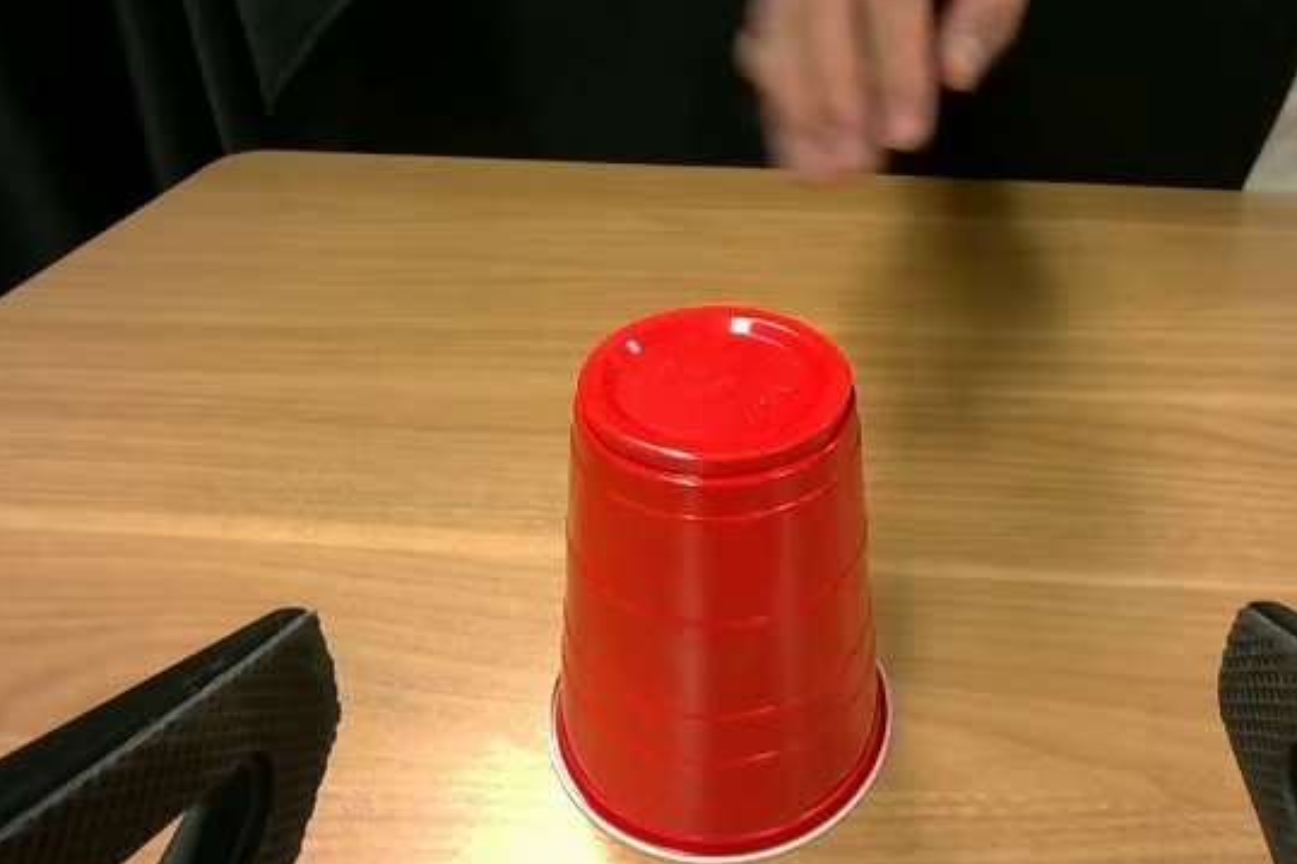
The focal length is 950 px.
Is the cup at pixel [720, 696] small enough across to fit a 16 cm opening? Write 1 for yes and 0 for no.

1

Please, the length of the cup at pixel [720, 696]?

I'd guess 13.6 cm.

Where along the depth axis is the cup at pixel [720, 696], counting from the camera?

20.4 cm or so.

